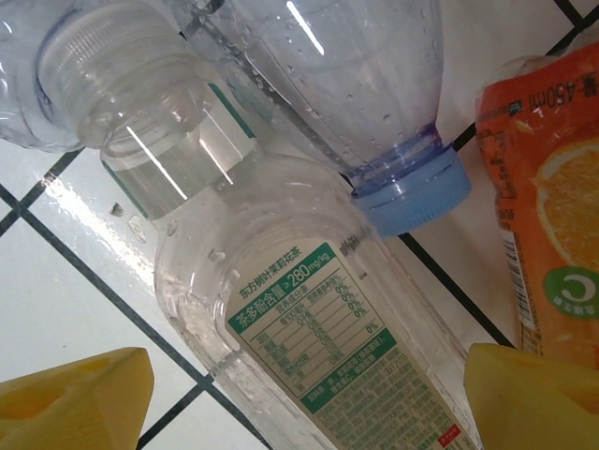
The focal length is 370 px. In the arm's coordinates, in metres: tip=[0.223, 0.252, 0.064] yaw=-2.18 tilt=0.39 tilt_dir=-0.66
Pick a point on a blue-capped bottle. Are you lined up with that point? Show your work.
Blue-capped bottle: pixel (407, 192)
Going straight down, the gripper lands at: (307, 365)
Offset right in the picture ≈ 0.027 m
Offset up in the picture ≈ 0.043 m
Picture right, in the arm's axes = (cos(yaw), sin(yaw)) = (cos(-2.18), sin(-2.18)) = (-0.572, -0.820)
Picture up, in the arm's axes = (-sin(yaw), cos(yaw)) = (0.820, -0.572)
Move = offset right × picture right + offset up × picture up = 0.027 × (-0.572, -0.820) + 0.043 × (0.820, -0.572) = (0.020, -0.047) m
Target = tip + move = (0.223, 0.252) + (0.020, -0.047) = (0.243, 0.205) m
Distance to move = √(0.020² + (-0.047)²) = 0.051 m
Lined up (within 0.02 m)? 0.051 ≥ 0.02, so no
